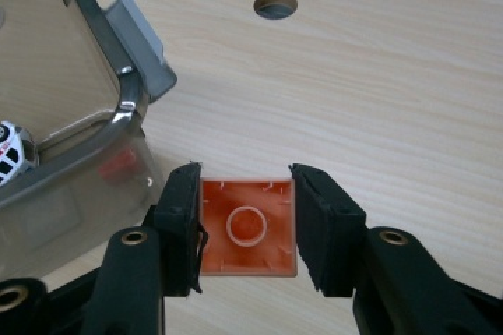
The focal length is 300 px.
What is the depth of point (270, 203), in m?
0.092
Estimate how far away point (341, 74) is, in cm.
29.5
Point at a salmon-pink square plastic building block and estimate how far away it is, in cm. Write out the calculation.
Pixel: (246, 205)
Edge pixels: (204, 227), (294, 227)
Size in pixels = 294 - 204 = 90 px
Real size ≈ 2.7 cm
Depth = focal length * real size / size in pixels = 300 * 2.7 / 90 = 9.0 cm
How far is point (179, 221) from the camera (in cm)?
7.0
